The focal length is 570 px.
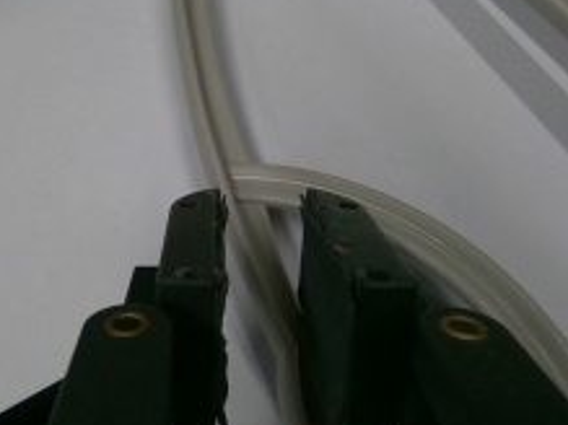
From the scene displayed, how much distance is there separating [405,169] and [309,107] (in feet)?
0.098

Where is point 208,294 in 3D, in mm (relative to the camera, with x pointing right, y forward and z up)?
(-10, 73, -11)

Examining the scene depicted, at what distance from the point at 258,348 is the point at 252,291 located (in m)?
0.012

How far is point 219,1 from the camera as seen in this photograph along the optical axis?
0.549 feet

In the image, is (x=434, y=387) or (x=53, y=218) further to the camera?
(x=53, y=218)

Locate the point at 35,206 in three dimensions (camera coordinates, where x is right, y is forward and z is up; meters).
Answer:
(-0.065, 0.139, 0.002)

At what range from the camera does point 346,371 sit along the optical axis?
0.254ft

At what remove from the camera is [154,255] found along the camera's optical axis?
0.135 m

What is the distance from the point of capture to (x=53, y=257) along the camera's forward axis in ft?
0.439

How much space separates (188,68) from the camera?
15.4 cm

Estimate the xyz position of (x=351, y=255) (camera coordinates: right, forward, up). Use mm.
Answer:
(9, 80, -6)

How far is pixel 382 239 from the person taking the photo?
8.5 centimetres

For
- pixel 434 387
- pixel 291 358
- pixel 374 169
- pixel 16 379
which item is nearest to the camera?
pixel 434 387

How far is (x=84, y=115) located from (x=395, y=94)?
85mm

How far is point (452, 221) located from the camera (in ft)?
0.447

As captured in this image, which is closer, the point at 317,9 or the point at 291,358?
the point at 291,358

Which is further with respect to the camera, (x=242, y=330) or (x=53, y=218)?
(x=53, y=218)

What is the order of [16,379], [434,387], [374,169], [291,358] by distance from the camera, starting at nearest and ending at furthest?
[434,387] → [291,358] → [16,379] → [374,169]

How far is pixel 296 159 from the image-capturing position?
0.145m

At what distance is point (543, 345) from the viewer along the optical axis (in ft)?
0.340

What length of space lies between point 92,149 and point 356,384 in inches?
3.96

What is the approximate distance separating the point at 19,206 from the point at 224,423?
8.1cm

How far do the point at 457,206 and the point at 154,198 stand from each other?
7.4cm
